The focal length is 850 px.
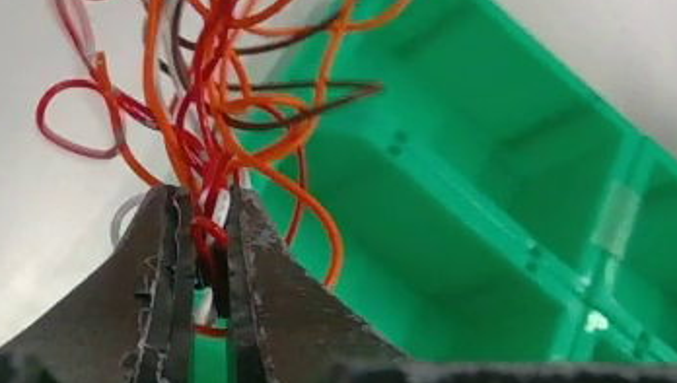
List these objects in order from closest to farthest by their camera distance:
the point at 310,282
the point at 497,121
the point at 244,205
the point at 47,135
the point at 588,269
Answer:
1. the point at 310,282
2. the point at 244,205
3. the point at 47,135
4. the point at 588,269
5. the point at 497,121

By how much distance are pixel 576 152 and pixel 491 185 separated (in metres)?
0.053

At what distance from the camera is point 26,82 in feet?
1.284

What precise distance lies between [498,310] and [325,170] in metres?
0.113

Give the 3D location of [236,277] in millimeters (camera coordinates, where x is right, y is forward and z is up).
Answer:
(-12, 102, -10)

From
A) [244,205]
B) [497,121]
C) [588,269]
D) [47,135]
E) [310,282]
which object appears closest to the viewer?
[310,282]

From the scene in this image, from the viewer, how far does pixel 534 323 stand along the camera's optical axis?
433 millimetres

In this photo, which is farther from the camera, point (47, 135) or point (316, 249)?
point (316, 249)

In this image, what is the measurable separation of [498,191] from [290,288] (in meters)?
0.445

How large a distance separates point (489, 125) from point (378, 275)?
12.8 centimetres

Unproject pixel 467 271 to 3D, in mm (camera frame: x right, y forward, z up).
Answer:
(62, 440, -39)

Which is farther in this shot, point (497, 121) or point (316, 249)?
point (497, 121)

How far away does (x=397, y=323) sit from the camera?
466mm

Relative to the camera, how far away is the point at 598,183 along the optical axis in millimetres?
473

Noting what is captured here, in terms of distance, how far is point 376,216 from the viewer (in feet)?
1.442

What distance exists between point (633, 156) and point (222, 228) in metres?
0.404

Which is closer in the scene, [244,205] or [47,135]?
[244,205]

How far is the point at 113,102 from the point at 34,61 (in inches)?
1.78

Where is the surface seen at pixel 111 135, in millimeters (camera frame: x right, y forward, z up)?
(-113, 408, 28)

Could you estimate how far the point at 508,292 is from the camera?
435 mm

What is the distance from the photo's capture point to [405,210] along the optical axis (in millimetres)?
425

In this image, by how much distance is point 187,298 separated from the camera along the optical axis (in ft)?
0.319

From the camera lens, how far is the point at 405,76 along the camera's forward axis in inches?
20.45
